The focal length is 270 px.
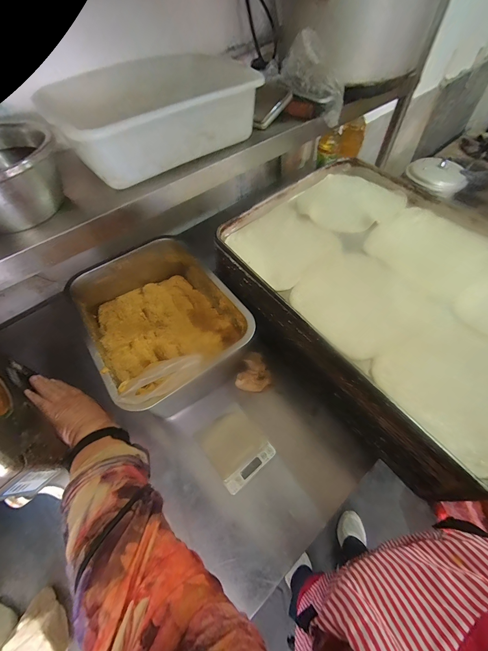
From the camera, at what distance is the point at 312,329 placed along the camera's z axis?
42.0 cm

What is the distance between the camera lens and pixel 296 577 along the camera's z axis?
95.9cm

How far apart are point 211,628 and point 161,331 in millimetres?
428

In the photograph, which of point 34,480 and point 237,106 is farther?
point 237,106

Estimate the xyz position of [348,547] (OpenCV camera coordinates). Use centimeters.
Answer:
(38.0, 80.7, 97.1)

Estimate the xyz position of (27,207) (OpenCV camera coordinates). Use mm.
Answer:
(-325, -178, 401)

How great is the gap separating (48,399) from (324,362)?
44.0cm

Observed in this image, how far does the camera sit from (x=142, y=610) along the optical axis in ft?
0.578

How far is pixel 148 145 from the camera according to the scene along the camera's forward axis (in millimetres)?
410

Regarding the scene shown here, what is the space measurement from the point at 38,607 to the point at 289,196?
820mm

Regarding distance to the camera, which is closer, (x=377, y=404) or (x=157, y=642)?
(x=157, y=642)

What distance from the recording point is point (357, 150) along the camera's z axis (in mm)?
820

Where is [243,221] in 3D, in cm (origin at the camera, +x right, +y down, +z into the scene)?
(0.0, -22.8, 58.2)

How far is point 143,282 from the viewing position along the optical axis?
662 millimetres

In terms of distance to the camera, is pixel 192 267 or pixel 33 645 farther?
pixel 192 267

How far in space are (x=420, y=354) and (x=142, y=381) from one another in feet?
1.391

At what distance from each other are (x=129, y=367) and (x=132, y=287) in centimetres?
24.1

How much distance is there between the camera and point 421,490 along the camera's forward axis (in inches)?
16.07

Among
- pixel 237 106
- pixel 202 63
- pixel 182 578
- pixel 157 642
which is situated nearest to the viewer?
pixel 157 642

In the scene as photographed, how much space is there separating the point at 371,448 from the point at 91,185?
2.242ft

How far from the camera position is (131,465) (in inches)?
12.35

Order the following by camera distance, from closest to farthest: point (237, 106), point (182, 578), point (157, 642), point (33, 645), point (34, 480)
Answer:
point (157, 642)
point (182, 578)
point (34, 480)
point (33, 645)
point (237, 106)

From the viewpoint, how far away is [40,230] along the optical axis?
454mm
